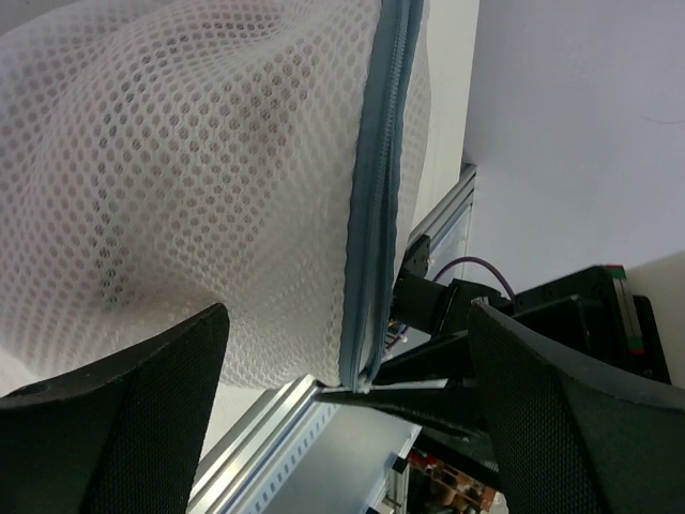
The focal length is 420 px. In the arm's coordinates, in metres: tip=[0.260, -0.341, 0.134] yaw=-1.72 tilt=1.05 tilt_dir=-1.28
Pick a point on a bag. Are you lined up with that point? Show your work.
Bag: pixel (348, 321)
Spot straight below the gripper: (131, 232)
Gap right in the picture: about -0.006 m (measured parallel to the ground, though from here the point appears right of the landing spot)
Gap up in the picture: about 0.002 m
Picture right, in the arm's axes = (cos(yaw), sin(yaw)) = (cos(-1.72), sin(-1.72)) = (-0.149, -0.989)
Picture up, in the arm's axes = (-sin(yaw), cos(yaw)) = (0.989, -0.149)
Move = gap right * picture right + gap up * picture up = -0.006 * (-0.149, -0.989) + 0.002 * (0.989, -0.149) = (0.003, 0.006) m
Goal = tip + move = (0.260, -0.341) + (0.003, 0.006) = (0.263, -0.335) m
Distance to move = sqrt(0.003^2 + 0.006^2) = 0.007 m
Lined up (within 0.02 m)? 0.007 < 0.02, so yes
